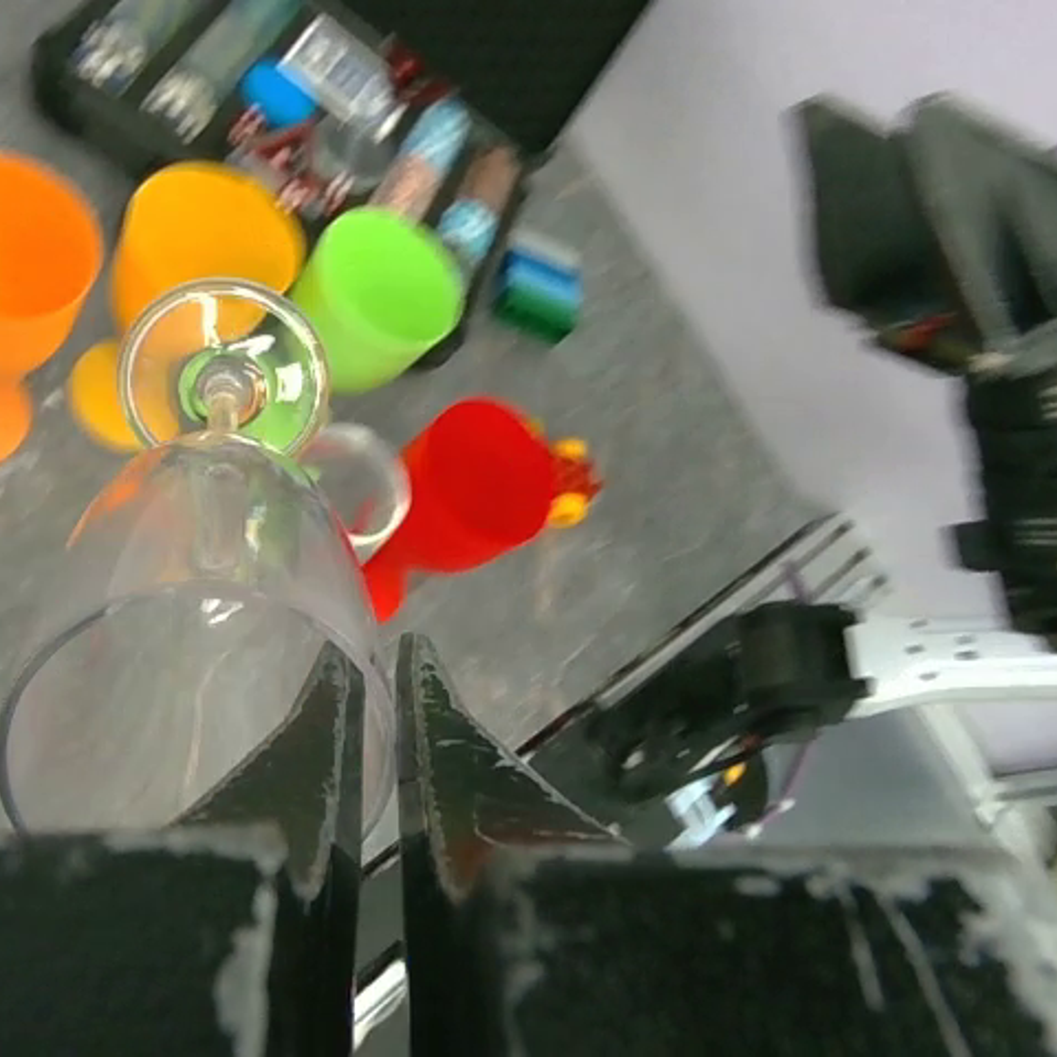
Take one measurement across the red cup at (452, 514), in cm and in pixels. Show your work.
Physical size ≈ 7.1 cm
Edge pixels: (412, 440), (480, 564)
Apparent size = sqrt((480 - 412)^2 + (564 - 440)^2) = 141 px
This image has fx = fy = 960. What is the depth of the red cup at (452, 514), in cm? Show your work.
Depth = focal length * physical size / apparent size = 960 * 7.1 / 141 = 48.3 cm
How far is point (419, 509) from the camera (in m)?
0.48
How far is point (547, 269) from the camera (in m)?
0.77
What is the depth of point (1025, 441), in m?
0.35
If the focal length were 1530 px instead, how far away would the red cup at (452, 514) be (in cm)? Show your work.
Depth = focal length * physical size / apparent size = 1530 * 7.1 / 141 = 77.0 cm
